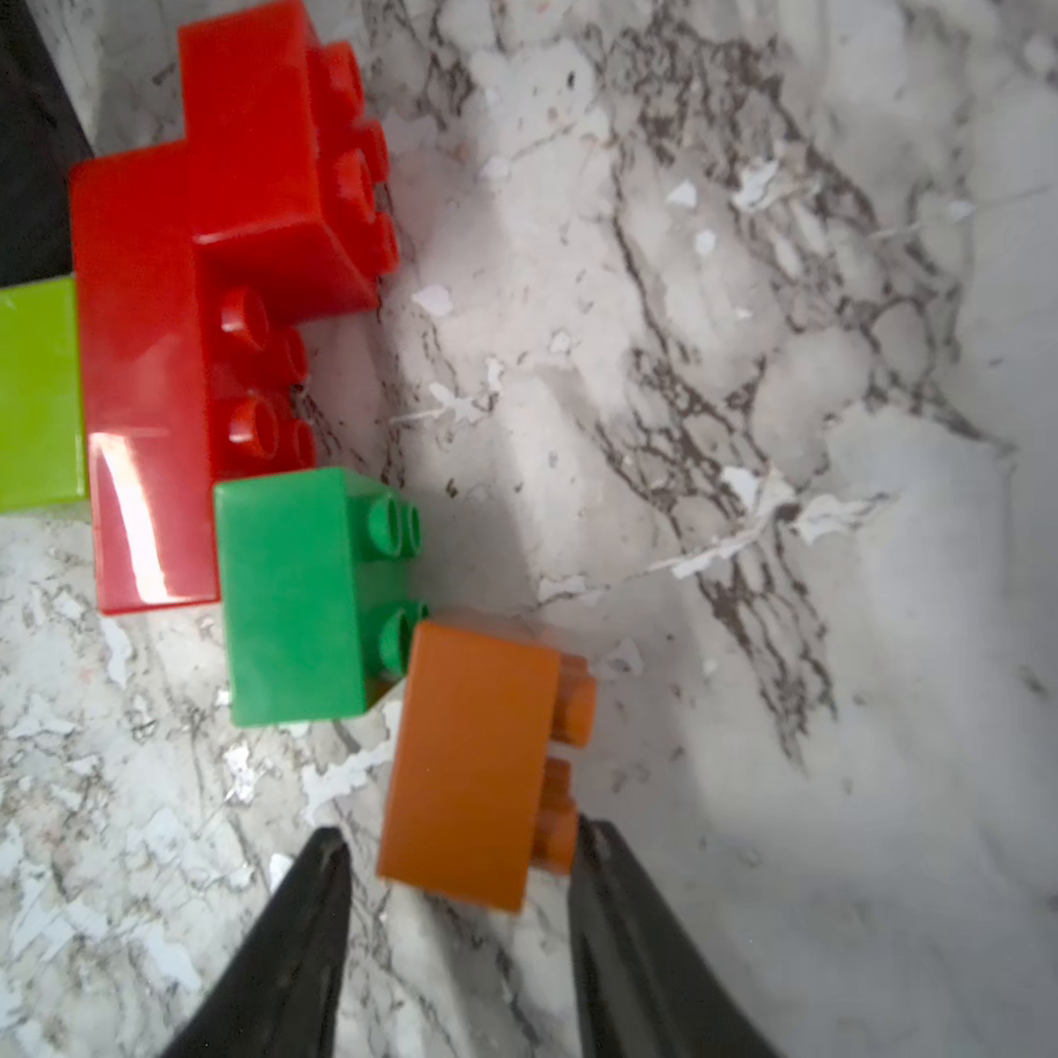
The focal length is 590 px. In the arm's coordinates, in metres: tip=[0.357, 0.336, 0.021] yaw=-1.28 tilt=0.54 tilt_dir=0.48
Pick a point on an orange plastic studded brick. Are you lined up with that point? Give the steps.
Orange plastic studded brick: pixel (467, 762)
Where the gripper would land: (457, 831)
Gap right in the picture ≈ 0.004 m
Gap up in the picture ≈ 0.022 m
Picture right, in the arm's axes = (cos(yaw), sin(yaw)) = (cos(-1.28), sin(-1.28)) = (0.287, -0.958)
Picture up, in the arm's axes = (-sin(yaw), cos(yaw)) = (0.958, 0.287)
Move = gap right × picture right + gap up × picture up = 0.004 × (0.287, -0.958) + 0.022 × (0.958, 0.287) = (0.022, 0.002) m
Goal = tip + move = (0.357, 0.336) + (0.022, 0.002) = (0.379, 0.338) m
Distance to move = √(0.022² + 0.002²) = 0.022 m
Lined up (within 0.02 m)? 0.022 ≥ 0.02, so no
